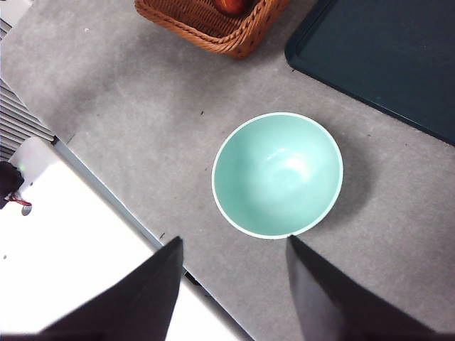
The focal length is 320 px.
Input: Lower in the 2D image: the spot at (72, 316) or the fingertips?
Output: the spot at (72, 316)
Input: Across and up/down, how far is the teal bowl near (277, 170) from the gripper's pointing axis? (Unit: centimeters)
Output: 5 cm right, then 5 cm down
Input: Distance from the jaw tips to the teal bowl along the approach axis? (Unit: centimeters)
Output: ~21 cm
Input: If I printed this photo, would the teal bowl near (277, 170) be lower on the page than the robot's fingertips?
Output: no
